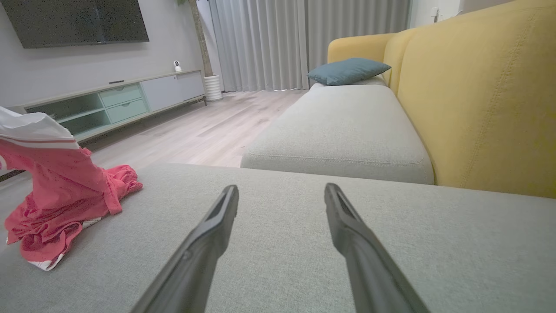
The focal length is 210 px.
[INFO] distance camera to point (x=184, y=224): 0.34m
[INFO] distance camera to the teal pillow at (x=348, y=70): 1.52m
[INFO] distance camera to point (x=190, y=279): 0.06m
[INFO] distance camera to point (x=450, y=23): 0.67m
